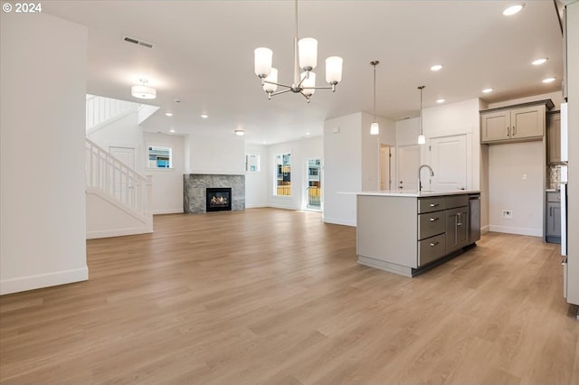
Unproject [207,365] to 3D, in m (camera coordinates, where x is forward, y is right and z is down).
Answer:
(1.61, -0.48, 1.01)

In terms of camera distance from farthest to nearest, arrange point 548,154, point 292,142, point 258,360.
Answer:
point 292,142
point 548,154
point 258,360

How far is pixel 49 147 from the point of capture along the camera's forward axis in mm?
2807

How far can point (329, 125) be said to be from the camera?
7359mm

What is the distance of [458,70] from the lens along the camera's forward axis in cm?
419

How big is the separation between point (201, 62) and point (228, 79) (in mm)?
668

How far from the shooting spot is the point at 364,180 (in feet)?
21.6

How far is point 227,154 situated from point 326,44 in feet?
25.6

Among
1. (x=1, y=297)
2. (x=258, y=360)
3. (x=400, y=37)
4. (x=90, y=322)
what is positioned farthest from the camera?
(x=400, y=37)

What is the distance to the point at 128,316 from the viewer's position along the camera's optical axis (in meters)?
2.21

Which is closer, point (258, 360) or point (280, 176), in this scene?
point (258, 360)

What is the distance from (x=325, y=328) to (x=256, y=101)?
490 cm

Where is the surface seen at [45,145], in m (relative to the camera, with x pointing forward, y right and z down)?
(2.79, -2.45, -0.48)

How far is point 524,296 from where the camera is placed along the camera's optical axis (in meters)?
2.61

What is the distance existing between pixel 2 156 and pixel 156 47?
204 centimetres

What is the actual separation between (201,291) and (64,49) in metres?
2.91

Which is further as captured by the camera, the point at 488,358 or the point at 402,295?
the point at 402,295

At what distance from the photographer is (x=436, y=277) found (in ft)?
10.3

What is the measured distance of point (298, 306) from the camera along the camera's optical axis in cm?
240

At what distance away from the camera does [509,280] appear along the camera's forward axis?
3.04m

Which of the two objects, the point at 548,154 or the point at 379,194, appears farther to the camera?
the point at 548,154

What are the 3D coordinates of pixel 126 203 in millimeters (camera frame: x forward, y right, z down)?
(5793, -3413, 236)

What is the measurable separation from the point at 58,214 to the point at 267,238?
3.30 m
